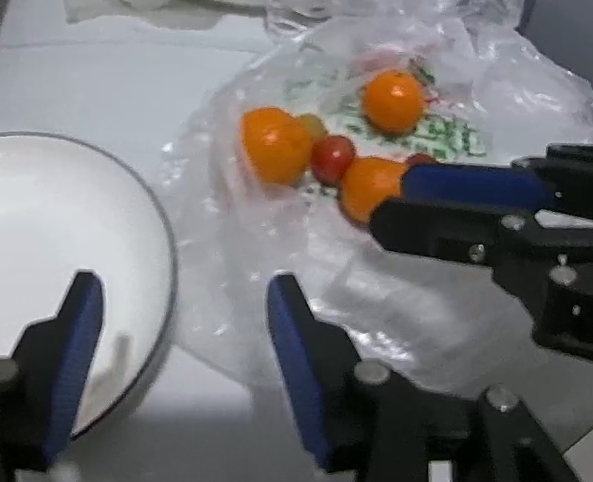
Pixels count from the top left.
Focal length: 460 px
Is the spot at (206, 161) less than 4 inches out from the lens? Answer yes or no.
no
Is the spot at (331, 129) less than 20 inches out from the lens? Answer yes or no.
yes
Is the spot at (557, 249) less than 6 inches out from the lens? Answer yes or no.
yes
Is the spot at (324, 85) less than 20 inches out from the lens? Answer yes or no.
yes
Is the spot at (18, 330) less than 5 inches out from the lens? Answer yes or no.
no
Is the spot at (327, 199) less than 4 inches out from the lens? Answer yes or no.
no
